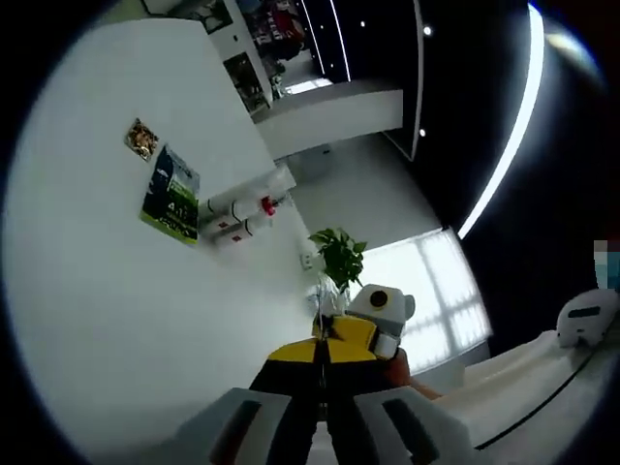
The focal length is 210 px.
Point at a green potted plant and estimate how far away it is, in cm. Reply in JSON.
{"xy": [339, 257], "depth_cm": 111.0}
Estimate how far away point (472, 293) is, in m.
2.158
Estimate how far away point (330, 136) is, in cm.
263.8
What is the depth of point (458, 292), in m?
2.214
